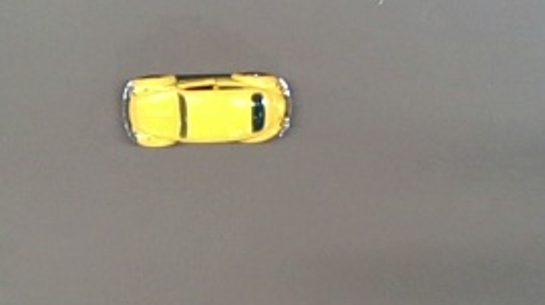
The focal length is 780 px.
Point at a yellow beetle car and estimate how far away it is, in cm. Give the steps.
Location: (206, 109)
Endpoints: (123, 111), (290, 111)
Apparent size = 290 - 123 = 167 px
Actual size ≈ 11.3 cm
Distance = focal length × actual size / apparent size = 780 × 11.3 / 167 = 52.8 cm
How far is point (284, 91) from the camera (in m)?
0.53
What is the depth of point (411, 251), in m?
0.57
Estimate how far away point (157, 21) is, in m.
0.53
